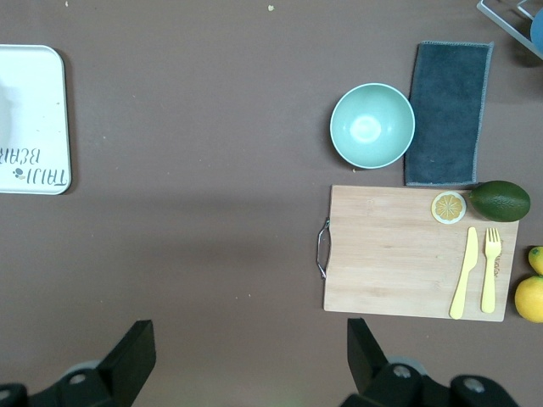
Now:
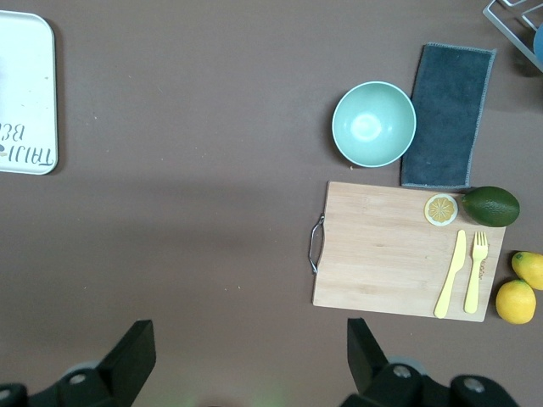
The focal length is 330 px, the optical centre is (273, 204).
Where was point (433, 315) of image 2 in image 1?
[449, 316]
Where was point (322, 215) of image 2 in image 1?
[328, 219]
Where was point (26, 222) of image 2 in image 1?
[45, 240]
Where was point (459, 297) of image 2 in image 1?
[475, 296]
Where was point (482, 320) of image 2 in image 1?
[501, 319]
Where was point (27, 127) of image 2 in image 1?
[42, 151]
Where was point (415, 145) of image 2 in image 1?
[417, 144]
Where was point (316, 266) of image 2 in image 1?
[324, 271]
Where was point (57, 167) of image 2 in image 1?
[70, 186]
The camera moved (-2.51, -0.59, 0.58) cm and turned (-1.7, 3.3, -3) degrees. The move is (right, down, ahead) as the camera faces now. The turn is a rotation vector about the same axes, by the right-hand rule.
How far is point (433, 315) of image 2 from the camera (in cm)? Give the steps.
Match in image 1: (449, 316)
Lens distortion: small
Without the rotation = (449, 316) rotated by (1.7, -3.3, 3) degrees = (418, 310)
Disparity in x = 418 - 433 = -15 px
Pixels from centre = 418 - 273 = 145 px
Depth = (focal length * move right - pixels from centre * move ahead) / disparity = (330 * (-2.51) - 145 * 0.58) / (-15) = (-828.3 - 84.1) / (-15) = -912.4 / (-15) = 60.8 cm
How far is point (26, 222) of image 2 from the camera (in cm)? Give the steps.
Match in image 1: (45, 240)
Lens distortion: small
Without the rotation = (45, 240) rotated by (1.7, -3.3, 3) degrees = (15, 218)
Disparity in x = 15 - 26 = -11 px
Pixels from centre = 15 - 273 = -258 px
Depth = (focal length * move right - pixels from centre * move ahead) / disparity = (330 * (-2.51) - (-258) * 0.58) / (-11) = (-828.3 - (-149.64)) / (-11) = -678.66 / (-11) = 61.7 cm
